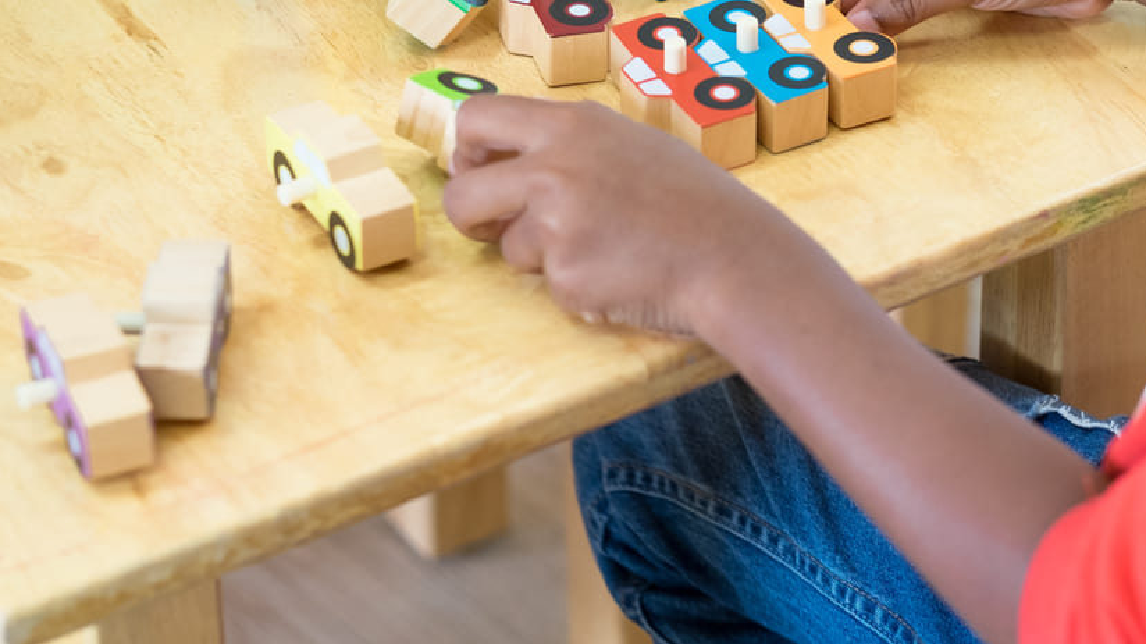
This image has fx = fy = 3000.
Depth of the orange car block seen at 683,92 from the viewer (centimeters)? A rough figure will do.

around 102 cm

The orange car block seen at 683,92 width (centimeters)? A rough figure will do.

around 3 cm

